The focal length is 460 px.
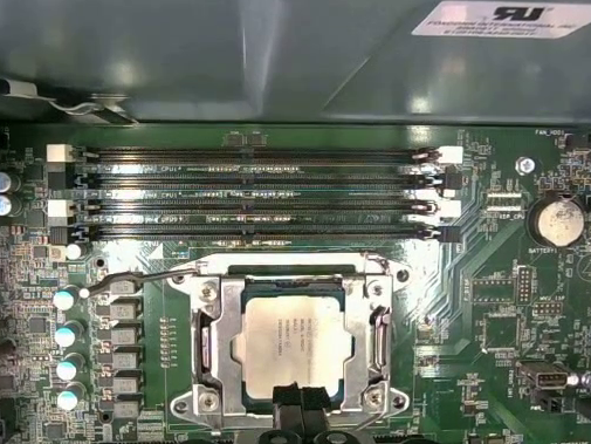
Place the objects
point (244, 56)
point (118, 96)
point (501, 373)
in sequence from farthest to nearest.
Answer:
point (501, 373)
point (118, 96)
point (244, 56)

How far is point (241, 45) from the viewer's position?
101mm

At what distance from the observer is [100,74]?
0.128 meters

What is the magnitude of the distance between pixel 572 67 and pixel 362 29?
0.061 metres

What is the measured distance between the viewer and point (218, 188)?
190mm

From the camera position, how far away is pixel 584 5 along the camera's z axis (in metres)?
0.077

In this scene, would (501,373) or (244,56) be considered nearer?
(244,56)

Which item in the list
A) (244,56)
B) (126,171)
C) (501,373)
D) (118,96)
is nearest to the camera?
(244,56)

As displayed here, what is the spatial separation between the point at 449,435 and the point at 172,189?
0.164 m

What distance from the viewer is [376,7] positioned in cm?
7.8

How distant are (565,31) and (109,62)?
10.2 centimetres

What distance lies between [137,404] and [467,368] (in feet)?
0.472

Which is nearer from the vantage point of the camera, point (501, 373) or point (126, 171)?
point (126, 171)

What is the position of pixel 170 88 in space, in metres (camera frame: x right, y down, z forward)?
(-0.040, -0.042, 0.145)

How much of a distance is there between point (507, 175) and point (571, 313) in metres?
0.069

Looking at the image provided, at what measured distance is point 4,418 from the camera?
18.3 cm

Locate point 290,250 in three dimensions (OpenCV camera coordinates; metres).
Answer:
(-0.002, 0.012, 0.195)

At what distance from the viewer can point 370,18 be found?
8.3 cm

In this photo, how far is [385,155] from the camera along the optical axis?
195mm

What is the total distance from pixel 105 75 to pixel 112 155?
6.0 cm

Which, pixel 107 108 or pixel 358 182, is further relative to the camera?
pixel 358 182

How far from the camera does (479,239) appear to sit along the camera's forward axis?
0.669ft

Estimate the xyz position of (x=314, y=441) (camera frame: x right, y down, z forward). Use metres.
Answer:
(0.005, 0.055, 0.115)
